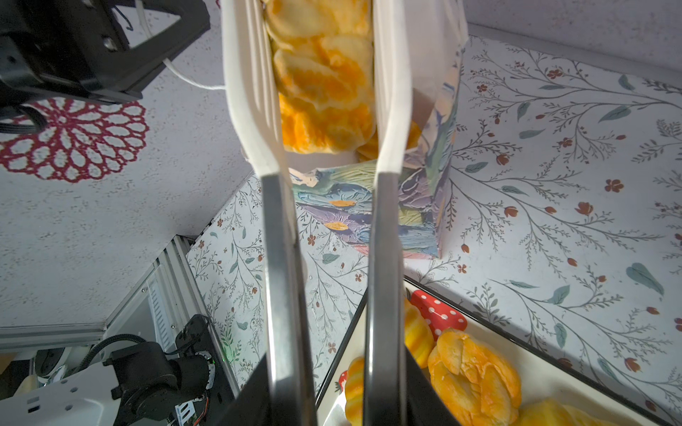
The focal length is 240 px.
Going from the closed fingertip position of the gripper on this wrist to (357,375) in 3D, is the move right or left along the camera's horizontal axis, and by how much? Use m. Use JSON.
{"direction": "right", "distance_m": 0.025}

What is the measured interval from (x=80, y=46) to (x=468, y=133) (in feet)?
1.410

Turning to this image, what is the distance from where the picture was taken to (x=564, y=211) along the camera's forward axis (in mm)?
297

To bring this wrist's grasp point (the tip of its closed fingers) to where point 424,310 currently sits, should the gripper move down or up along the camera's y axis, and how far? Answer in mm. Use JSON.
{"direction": "down", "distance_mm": 79}

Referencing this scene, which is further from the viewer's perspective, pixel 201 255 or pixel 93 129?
pixel 201 255

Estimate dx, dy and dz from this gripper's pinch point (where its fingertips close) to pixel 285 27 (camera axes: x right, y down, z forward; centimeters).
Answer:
(-2.1, -11.9, 0.3)

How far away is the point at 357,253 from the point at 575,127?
0.342 m

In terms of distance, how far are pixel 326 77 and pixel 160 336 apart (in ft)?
2.070

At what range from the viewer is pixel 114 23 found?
0.527 ft

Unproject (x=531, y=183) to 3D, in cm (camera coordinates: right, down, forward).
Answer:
(26.0, -3.0, 32.0)

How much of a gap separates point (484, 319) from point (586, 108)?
302 mm

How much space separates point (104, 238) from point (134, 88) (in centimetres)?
49.3

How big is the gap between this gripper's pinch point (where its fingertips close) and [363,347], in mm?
276

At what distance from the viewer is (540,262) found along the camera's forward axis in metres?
0.290

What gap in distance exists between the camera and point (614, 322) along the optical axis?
250 mm

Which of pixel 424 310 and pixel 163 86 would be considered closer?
pixel 424 310

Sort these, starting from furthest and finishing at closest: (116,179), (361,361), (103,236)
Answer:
(103,236) > (116,179) > (361,361)

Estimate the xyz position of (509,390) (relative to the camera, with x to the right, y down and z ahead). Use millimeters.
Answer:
(170, 171, 237)

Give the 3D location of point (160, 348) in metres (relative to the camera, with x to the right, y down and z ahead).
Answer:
(-0.269, 0.199, 0.359)

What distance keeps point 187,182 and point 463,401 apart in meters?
0.612

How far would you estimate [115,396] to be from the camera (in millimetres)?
284

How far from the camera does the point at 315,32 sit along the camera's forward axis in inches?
3.94

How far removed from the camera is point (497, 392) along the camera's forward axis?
234mm

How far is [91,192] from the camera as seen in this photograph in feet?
1.449

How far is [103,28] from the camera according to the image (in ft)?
0.477

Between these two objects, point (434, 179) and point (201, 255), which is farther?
point (201, 255)

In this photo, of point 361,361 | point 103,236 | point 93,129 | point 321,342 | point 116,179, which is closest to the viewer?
point 361,361
